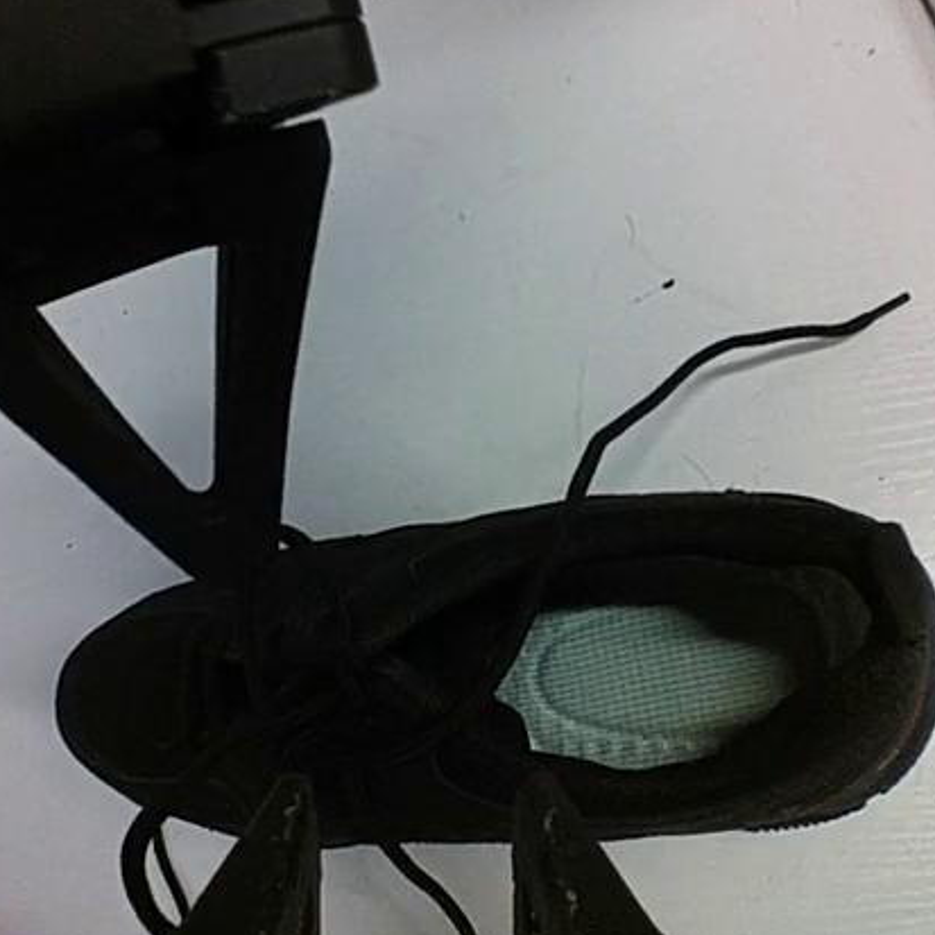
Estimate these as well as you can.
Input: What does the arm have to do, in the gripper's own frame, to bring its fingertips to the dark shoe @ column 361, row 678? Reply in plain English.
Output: Move 0.013 metres to the left, 0.026 metres down and 0.049 metres forward.
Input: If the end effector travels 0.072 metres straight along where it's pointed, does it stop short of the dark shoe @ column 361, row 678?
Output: No
